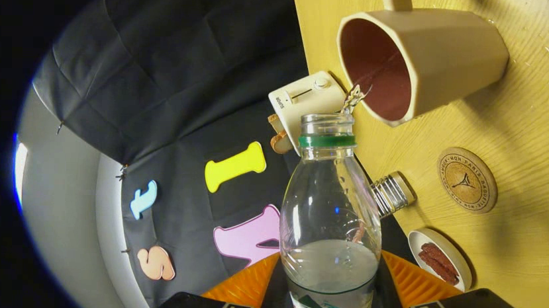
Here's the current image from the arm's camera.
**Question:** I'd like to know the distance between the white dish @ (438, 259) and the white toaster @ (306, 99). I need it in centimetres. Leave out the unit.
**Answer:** 44.7

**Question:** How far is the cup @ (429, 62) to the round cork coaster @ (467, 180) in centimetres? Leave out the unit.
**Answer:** 19.7

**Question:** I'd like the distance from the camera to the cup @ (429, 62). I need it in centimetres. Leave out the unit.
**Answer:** 7.9

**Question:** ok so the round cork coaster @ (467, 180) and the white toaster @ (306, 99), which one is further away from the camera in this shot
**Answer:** white toaster

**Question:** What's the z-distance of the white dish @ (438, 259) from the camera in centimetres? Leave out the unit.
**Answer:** 25.7

